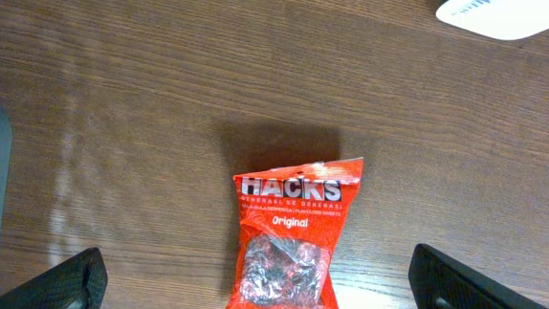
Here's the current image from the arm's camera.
Where does the white barcode scanner located at [506, 10] sit relative to the end effector, in its frame, along all three axes?
[A] left by 199 mm, up by 67 mm, forward by 203 mm [B] right by 199 mm, down by 67 mm, forward by 203 mm [C] left by 199 mm, down by 67 mm, forward by 203 mm [D] right by 199 mm, up by 67 mm, forward by 203 mm
=> [D] right by 199 mm, up by 67 mm, forward by 203 mm
Say whether the red snack bag located at [296, 197] is left of the gripper.
[A] Yes [B] No
=> [B] No
I need the approach-axis distance from the fingertips to the red snack bag located at [296, 197].
[A] 351 mm [B] 105 mm [C] 235 mm [D] 157 mm
=> [D] 157 mm
